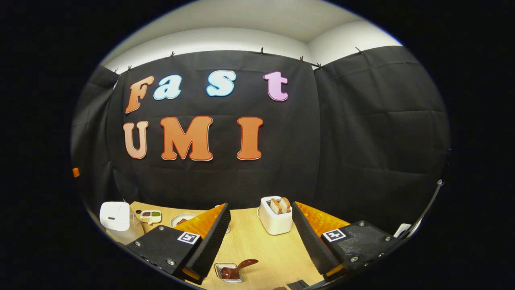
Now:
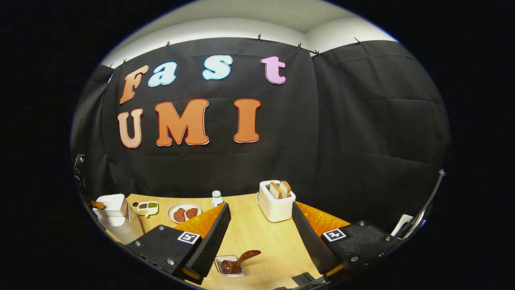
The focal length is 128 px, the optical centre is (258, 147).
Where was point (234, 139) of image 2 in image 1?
[237, 157]
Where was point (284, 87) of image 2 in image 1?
[286, 104]
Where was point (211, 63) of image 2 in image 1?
[215, 79]
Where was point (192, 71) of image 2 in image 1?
[197, 86]
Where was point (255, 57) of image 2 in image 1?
[258, 72]
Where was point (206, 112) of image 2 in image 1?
[210, 130]
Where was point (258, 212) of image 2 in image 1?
[258, 225]
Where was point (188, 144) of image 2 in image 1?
[192, 159]
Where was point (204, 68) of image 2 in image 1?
[208, 84]
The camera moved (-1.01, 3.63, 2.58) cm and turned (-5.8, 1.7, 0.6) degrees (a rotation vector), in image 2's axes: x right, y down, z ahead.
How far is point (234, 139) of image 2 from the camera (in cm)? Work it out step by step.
In image 1: (237, 157)
Lens distortion: small
Without the rotation = (237, 157) rotated by (5.8, -1.7, -0.6) degrees = (233, 144)
Parallax in y = 144 - 139 = 5 px, too small to triangulate
Depth ≈ 76.4 cm
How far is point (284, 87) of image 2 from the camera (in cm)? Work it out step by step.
In image 1: (286, 104)
Lens distortion: too large to triangulate
Depth ≈ 77.1 cm
